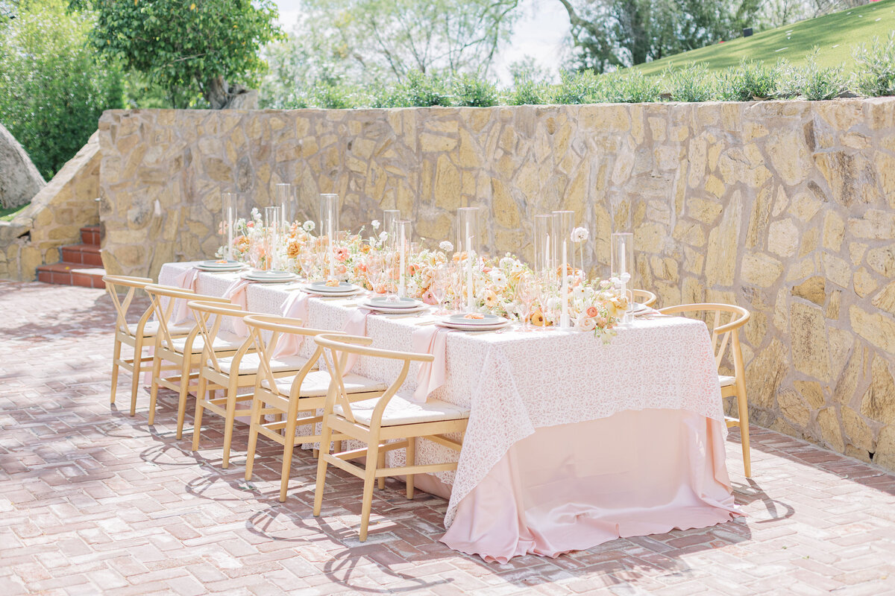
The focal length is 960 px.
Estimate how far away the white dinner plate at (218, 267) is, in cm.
666.8
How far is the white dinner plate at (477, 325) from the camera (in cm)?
434.0
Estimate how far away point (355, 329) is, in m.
4.914
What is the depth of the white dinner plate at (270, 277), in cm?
604.7
